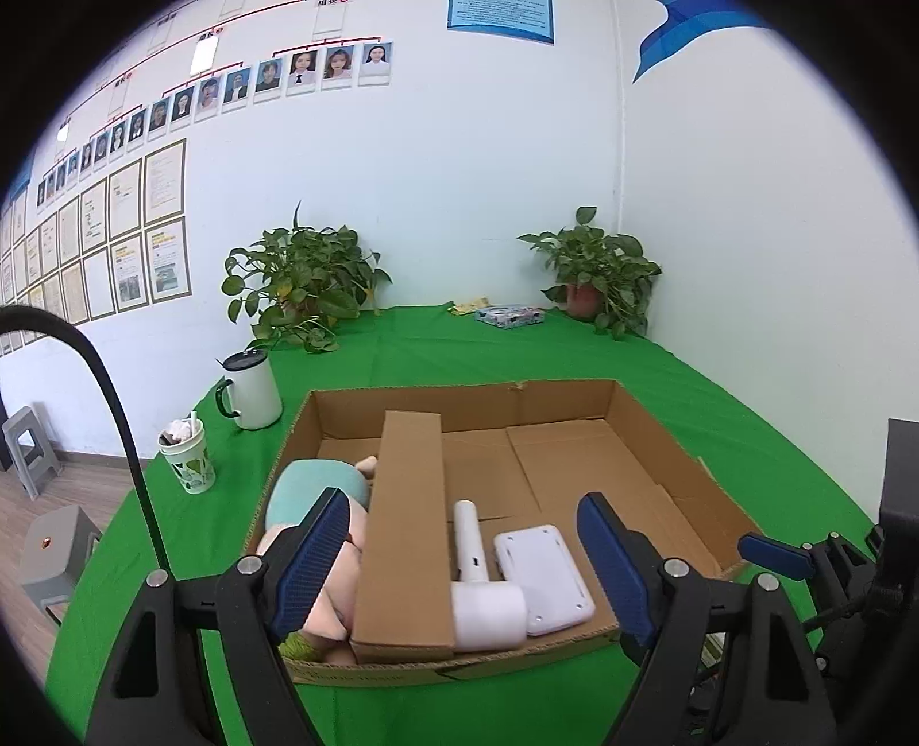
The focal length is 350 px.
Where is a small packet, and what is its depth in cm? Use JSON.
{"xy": [509, 316], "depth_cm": 100.8}
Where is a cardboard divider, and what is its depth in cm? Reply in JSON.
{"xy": [411, 517], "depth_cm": 26.0}
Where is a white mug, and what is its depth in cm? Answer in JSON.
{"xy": [253, 391], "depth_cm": 47.7}
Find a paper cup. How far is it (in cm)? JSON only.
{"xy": [187, 459], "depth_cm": 33.7}
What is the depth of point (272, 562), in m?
0.074
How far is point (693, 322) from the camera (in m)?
0.827
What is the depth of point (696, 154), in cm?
65.1
